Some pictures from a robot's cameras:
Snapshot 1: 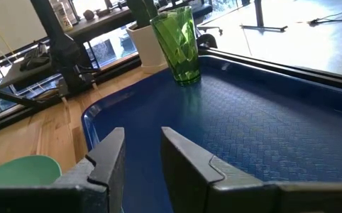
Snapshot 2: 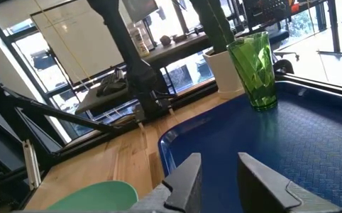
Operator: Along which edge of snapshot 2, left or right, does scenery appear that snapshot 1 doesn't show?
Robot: Left.
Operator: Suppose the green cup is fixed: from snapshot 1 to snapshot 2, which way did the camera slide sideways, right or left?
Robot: Left.
